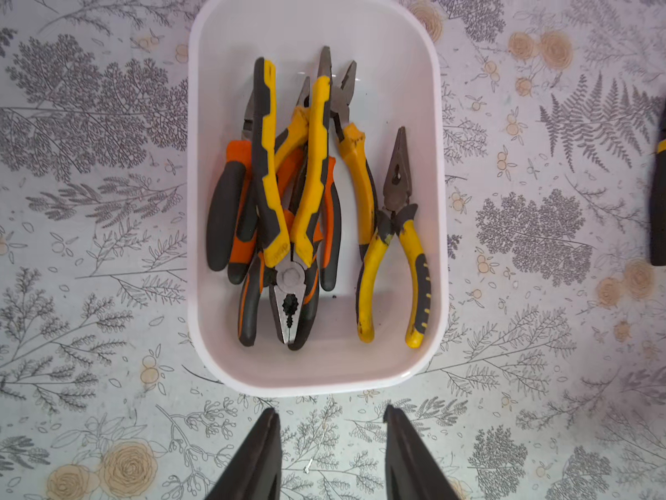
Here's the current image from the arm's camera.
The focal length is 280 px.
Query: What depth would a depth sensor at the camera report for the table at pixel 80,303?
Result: 211mm.
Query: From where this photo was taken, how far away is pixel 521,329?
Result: 248mm.
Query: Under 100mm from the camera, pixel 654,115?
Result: Nope.
